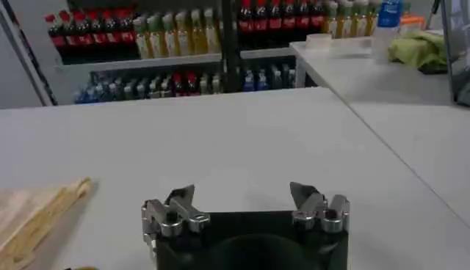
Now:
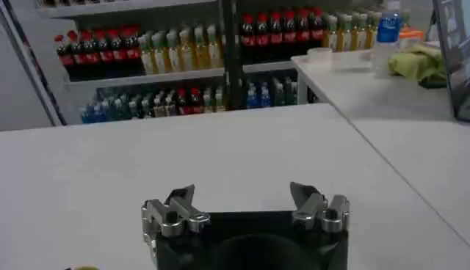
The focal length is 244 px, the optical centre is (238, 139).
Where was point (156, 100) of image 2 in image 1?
[151, 86]
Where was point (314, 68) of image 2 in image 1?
[313, 54]
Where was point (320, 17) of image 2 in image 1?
[320, 3]
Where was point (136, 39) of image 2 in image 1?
[131, 21]
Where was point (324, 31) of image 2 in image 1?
[324, 18]
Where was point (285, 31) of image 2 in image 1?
[284, 17]
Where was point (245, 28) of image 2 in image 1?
[243, 12]
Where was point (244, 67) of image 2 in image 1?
[241, 52]
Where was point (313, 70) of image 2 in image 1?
[312, 56]
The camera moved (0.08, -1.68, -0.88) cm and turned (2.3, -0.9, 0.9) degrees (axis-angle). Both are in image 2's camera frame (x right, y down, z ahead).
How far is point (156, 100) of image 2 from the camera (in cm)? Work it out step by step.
Same point in image 1: (151, 86)
Lens distortion: small
With the camera's turn undone = (151, 86) rotated by (-2.3, 0.9, -0.9) degrees = (155, 98)
Disparity in y = 98 - 100 = -2 px, too small to triangulate
Estimated depth ≈ 137.2 cm
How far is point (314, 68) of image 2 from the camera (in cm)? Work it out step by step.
Same point in image 1: (313, 54)
Lens distortion: small
With the camera's turn undone = (313, 54) rotated by (-2.3, 0.9, -0.9) degrees = (315, 63)
Disparity in y = 63 - 68 = -5 px, too small to triangulate
Estimated depth ≈ 91.6 cm
